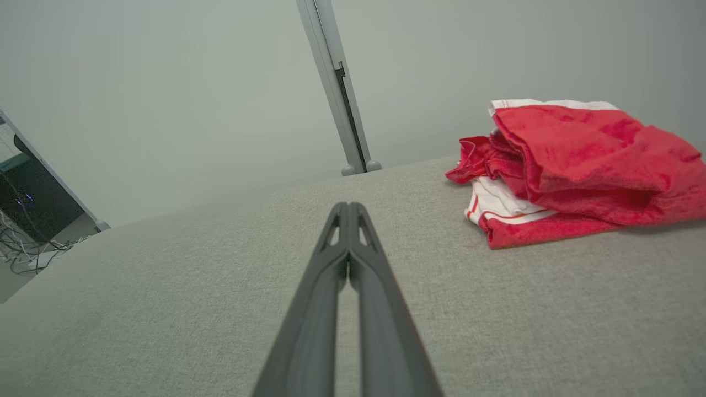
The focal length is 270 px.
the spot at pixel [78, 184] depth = 0.90 m
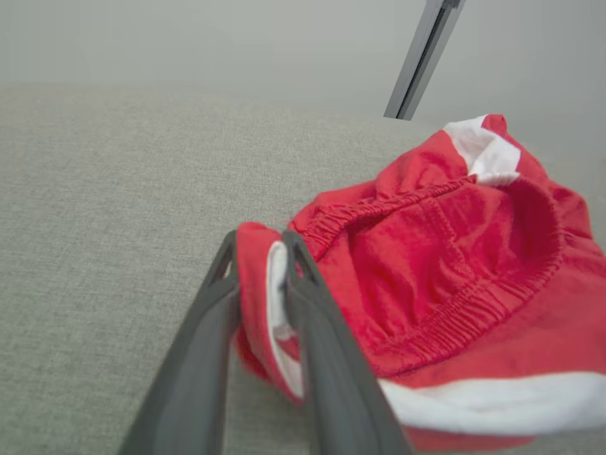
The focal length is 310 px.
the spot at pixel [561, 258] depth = 0.15 m
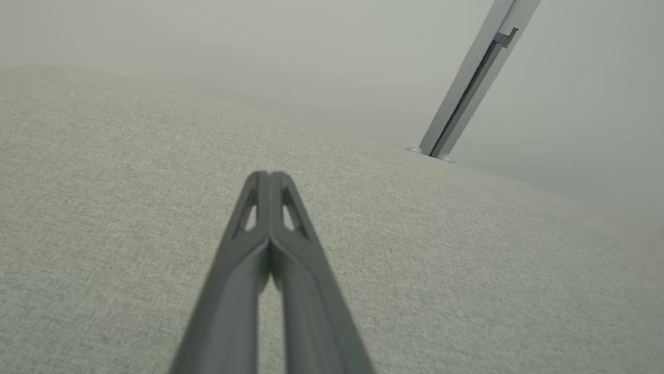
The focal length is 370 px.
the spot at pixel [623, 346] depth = 0.29 m
